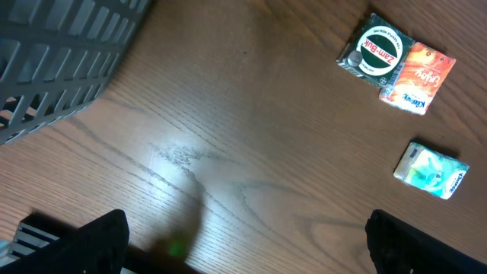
The depth at the teal packet at [428, 170] is 31.8 cm.
Side to side, the width of the teal packet at [428, 170] is about 5.1 cm.
